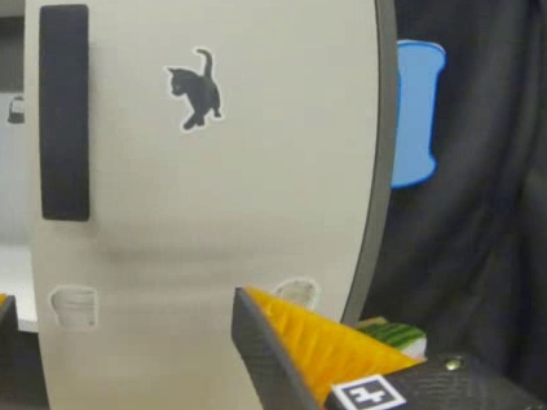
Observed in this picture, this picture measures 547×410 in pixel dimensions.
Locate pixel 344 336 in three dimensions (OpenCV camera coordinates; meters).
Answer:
(0.026, 0.048, 0.127)

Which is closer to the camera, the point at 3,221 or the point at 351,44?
the point at 351,44

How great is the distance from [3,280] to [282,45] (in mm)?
329

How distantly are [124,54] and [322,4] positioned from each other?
0.454 feet

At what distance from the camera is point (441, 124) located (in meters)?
0.730

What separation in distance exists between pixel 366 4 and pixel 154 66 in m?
0.159

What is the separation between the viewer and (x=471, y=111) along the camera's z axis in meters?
0.739

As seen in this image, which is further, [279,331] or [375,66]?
[375,66]

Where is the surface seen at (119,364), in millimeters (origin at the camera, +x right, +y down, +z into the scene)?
(-107, 148, 291)

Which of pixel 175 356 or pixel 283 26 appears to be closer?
pixel 283 26

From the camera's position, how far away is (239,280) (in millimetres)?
290

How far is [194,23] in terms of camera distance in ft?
0.738

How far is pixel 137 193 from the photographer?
24.7 cm

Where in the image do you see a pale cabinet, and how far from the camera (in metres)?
[118,79], 0.221 metres

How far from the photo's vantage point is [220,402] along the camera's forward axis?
336 mm

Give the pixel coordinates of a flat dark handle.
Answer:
(64, 111)

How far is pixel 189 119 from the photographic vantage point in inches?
9.55

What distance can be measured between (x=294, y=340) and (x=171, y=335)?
0.637ft

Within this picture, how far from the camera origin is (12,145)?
1.489 feet
